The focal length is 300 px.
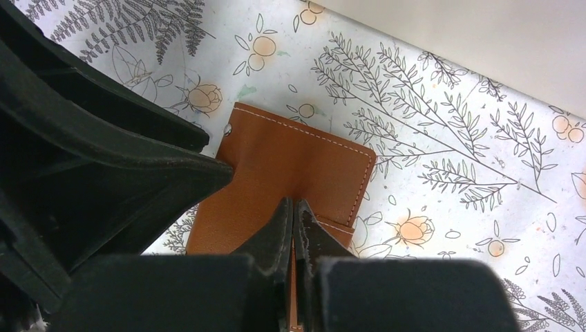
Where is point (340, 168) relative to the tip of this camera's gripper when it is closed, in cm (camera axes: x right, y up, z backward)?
(2.5, 1.9, -1.1)

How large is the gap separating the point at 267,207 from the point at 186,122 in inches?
2.38

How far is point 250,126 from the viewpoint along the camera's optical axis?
16.2 cm

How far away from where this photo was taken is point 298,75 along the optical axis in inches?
6.54

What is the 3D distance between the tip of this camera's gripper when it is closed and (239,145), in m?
0.04

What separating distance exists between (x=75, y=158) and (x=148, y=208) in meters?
0.05

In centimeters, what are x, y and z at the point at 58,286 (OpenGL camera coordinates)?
(-7.2, -3.6, -9.0)

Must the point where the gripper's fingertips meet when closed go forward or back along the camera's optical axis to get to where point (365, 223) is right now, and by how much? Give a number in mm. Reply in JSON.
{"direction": "forward", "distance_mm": 19}

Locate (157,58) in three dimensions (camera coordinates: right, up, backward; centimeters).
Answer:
(-7.9, 6.3, -16.8)

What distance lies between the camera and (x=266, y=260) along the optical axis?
0.07m

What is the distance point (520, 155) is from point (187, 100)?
0.19 m

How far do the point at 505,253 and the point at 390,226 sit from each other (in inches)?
2.63

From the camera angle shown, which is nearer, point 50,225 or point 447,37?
point 50,225

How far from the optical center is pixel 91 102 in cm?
10.6

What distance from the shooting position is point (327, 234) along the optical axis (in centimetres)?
9.7

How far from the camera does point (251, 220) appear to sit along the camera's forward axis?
16.5 cm

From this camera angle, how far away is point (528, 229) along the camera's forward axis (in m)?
0.17

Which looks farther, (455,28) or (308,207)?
(455,28)

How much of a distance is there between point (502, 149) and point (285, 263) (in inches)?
5.98

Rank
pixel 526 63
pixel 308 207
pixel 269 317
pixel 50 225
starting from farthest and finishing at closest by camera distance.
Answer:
pixel 526 63 → pixel 308 207 → pixel 50 225 → pixel 269 317

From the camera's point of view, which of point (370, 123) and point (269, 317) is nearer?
point (269, 317)

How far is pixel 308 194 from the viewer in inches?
6.38

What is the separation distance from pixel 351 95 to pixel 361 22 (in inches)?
1.59

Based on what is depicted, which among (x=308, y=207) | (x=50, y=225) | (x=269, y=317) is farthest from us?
(x=308, y=207)

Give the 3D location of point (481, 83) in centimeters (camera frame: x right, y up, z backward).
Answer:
(10.3, 4.7, -16.3)

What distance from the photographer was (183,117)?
0.17 meters

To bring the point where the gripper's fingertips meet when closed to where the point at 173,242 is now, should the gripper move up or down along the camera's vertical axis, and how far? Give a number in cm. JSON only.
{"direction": "down", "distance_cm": 2.4}
